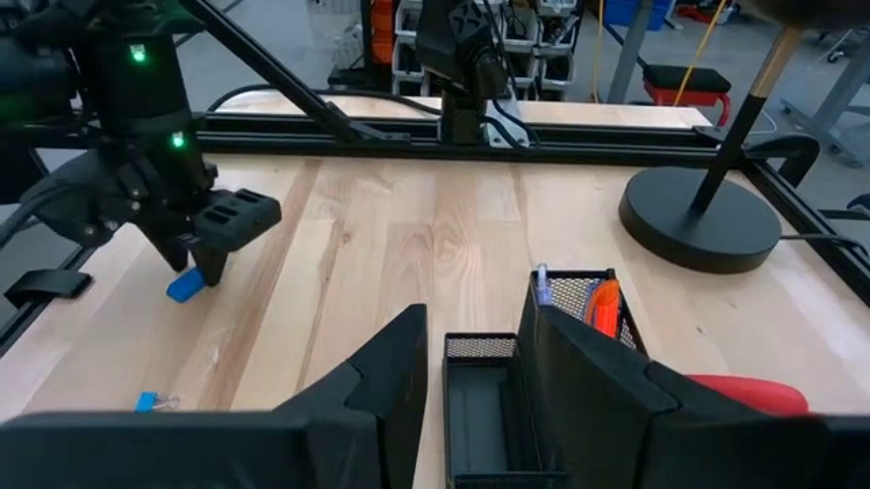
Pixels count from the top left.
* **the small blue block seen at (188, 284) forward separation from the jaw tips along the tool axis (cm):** 24.8
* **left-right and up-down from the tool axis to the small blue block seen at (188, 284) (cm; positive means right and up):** -22.8, -11.0
